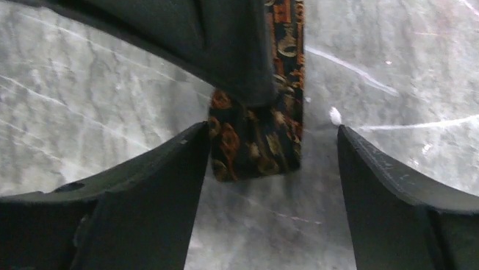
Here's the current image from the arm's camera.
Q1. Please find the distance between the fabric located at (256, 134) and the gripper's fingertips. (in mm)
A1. 18 mm

